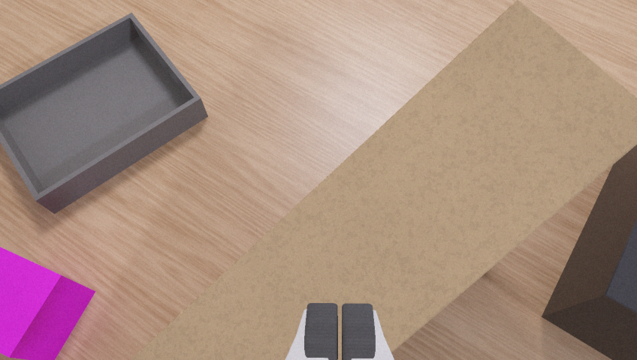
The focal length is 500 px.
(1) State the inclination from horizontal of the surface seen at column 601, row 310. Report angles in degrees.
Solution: 90 deg
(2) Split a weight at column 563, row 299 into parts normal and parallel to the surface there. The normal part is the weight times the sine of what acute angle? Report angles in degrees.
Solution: 0 deg
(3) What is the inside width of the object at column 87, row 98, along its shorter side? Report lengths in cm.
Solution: 7.2 cm
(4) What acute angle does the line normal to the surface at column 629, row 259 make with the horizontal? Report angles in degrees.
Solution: 90 deg
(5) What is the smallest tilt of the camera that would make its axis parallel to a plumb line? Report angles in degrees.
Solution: 23 deg
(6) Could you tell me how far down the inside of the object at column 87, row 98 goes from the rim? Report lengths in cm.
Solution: 1.7 cm
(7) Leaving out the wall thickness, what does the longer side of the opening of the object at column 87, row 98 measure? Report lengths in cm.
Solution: 9.4 cm
